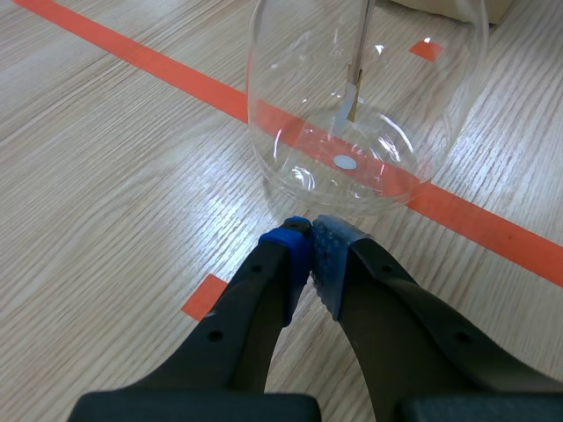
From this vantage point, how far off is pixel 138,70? Its depth is about 236 mm.
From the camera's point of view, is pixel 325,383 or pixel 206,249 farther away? Pixel 206,249 is more distant.
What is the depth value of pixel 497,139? About 189 mm from the camera.
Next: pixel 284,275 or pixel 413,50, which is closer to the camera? It looks like pixel 284,275 is nearer.
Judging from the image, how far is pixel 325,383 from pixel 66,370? It's about 103 mm.
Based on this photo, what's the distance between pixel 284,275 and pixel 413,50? 197 mm or so.
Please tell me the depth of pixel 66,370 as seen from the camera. 137 mm or so.
